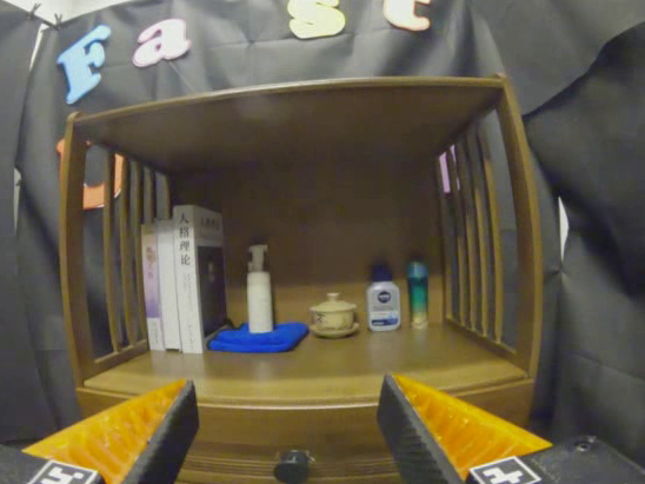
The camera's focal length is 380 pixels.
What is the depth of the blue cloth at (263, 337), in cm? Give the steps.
True size ≈ 14.8 cm
Opposite edges: (212, 339), (302, 337)
Size in the image = √((302 - 212)² + (339 - 337)²) = 90 px
Distance from the camera = focal length × true size / size in the image = 380 × 14.8 / 90 = 62.5 cm
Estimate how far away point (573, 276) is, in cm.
80.2
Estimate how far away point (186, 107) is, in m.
0.424
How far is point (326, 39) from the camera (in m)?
1.057
